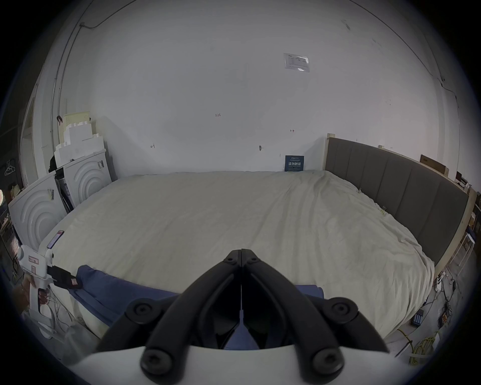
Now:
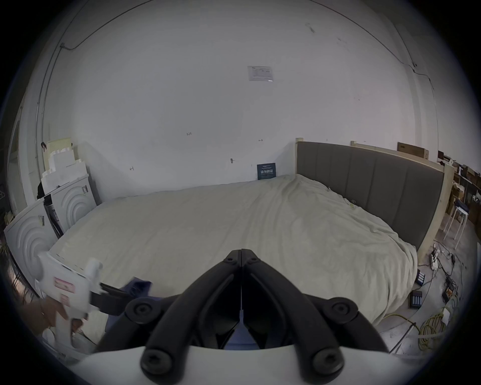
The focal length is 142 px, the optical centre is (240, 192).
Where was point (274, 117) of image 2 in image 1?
[308, 109]
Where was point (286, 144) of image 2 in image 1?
[316, 138]
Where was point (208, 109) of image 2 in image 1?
[240, 92]
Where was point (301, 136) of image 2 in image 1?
[332, 132]
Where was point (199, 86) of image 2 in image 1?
[233, 67]
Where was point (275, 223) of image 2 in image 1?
[310, 219]
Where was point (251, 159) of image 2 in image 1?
[280, 149]
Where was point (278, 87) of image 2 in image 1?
[314, 79]
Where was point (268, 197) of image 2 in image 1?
[300, 191]
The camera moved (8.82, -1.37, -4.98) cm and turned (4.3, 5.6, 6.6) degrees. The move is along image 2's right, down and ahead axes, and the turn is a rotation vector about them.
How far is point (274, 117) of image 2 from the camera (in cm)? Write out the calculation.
Match in image 1: (308, 109)
Lens distortion: too large to triangulate
Depth: about 113.5 cm
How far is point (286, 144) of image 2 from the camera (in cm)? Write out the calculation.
Match in image 1: (316, 138)
Lens distortion: too large to triangulate
Depth: about 123.2 cm
